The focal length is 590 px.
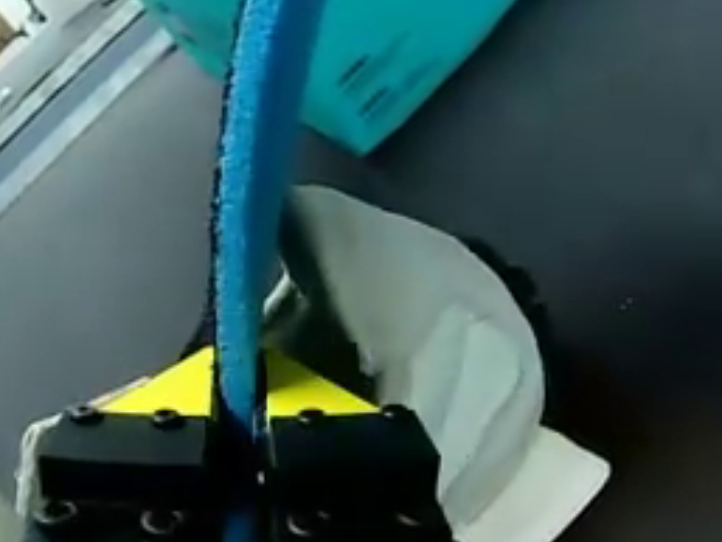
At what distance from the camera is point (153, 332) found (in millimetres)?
340

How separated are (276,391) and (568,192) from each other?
0.182 meters

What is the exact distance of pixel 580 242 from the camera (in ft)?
0.741

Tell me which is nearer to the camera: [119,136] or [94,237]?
[94,237]

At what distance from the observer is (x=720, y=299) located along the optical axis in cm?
17.8

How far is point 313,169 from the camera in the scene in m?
0.356

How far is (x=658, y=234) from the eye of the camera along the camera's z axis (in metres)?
0.206

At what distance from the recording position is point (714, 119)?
0.704 ft

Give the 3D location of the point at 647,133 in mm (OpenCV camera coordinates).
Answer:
(127, -52, 232)

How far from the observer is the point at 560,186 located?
9.72 inches

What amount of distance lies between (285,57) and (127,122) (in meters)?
0.613

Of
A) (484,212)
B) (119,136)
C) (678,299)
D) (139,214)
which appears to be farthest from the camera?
(119,136)

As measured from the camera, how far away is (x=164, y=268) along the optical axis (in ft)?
1.241

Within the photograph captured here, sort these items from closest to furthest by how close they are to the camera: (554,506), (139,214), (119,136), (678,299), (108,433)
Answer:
(108,433) → (554,506) → (678,299) → (139,214) → (119,136)

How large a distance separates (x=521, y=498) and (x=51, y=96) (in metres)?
1.145

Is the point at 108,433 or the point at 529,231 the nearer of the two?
the point at 108,433

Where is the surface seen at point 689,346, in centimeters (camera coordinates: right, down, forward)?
(11.1, 3.1, 17.7)

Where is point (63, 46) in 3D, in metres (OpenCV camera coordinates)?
(-0.766, -0.566, 1.305)

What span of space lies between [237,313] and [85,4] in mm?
1898

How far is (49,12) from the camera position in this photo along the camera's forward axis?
1.640 metres

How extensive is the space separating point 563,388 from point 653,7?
0.684ft

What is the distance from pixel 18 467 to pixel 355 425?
33.2 centimetres

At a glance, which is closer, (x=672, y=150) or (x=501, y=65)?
(x=672, y=150)
